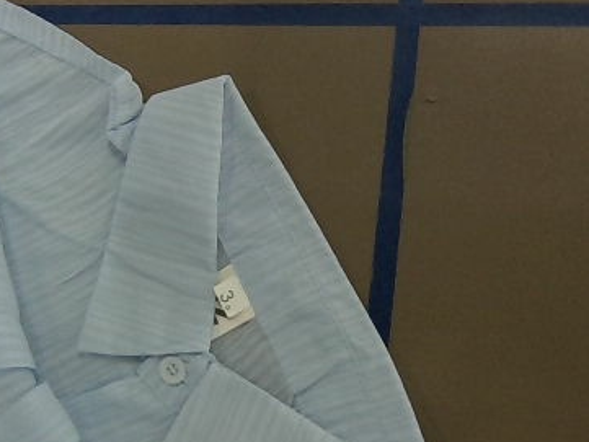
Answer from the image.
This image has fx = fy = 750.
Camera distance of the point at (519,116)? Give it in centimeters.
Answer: 31.4 cm.
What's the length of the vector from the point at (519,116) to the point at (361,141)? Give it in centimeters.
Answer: 6.3 cm.
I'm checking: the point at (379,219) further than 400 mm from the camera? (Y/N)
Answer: N.
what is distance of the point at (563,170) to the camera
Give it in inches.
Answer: 12.2 in.
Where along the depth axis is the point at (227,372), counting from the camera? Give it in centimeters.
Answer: 31.8 cm.
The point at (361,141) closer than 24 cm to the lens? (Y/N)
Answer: N.
